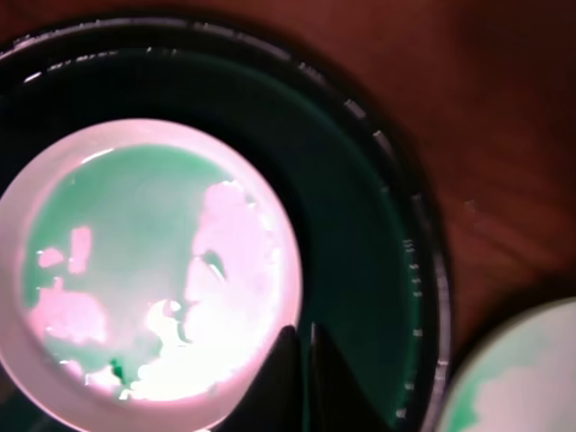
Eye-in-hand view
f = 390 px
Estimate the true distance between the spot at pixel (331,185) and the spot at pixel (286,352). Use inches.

6.5 in.

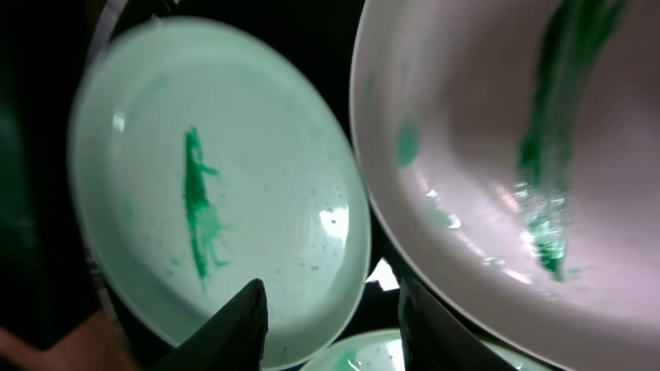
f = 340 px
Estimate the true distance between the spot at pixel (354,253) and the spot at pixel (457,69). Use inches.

3.6 in.

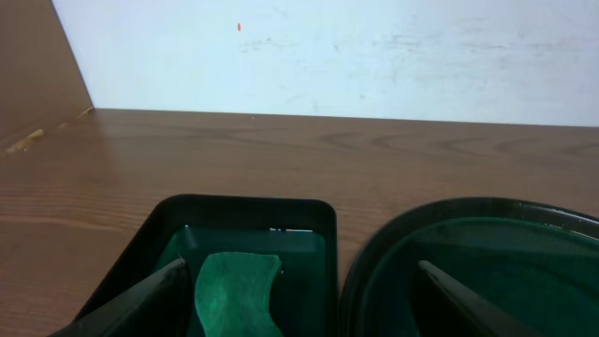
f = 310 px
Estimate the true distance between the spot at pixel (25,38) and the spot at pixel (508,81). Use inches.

33.4 in.

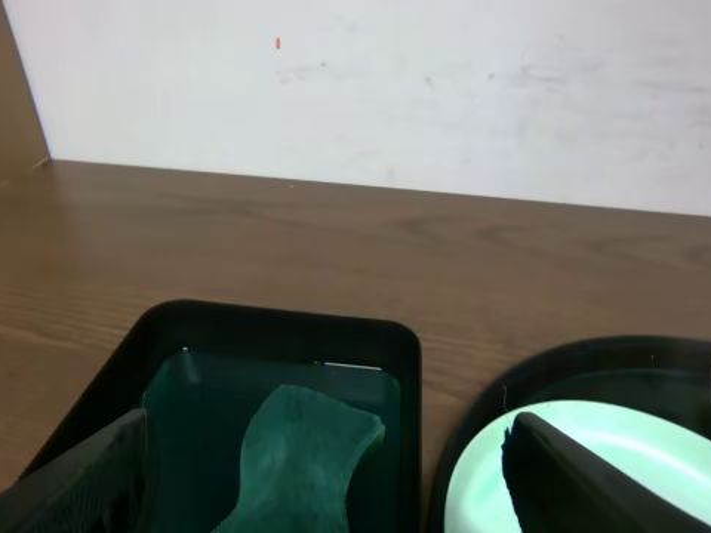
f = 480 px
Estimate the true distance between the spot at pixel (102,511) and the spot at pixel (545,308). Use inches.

15.5 in.

